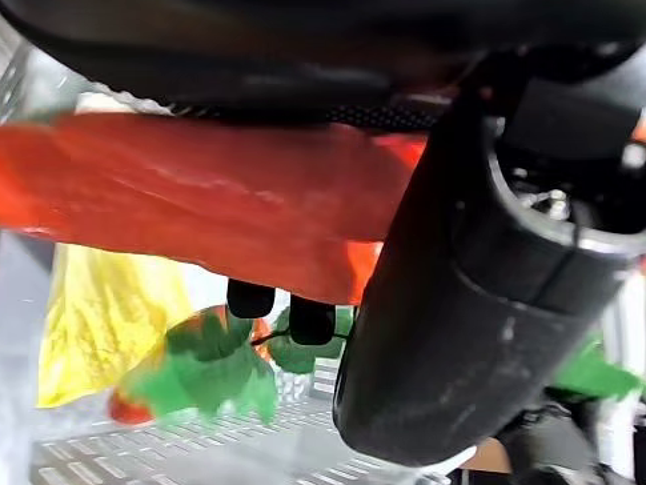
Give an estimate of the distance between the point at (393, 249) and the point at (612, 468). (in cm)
Roughly 17.4 centimeters.
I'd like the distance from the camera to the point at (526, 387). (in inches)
Roughly 2.6 inches.
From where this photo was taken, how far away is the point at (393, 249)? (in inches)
Roughly 2.8 inches.
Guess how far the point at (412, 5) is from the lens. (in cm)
Roughly 4.6 centimeters.
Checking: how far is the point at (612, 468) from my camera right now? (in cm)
Roughly 16.4 centimeters.
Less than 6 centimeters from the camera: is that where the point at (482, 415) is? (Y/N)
N.
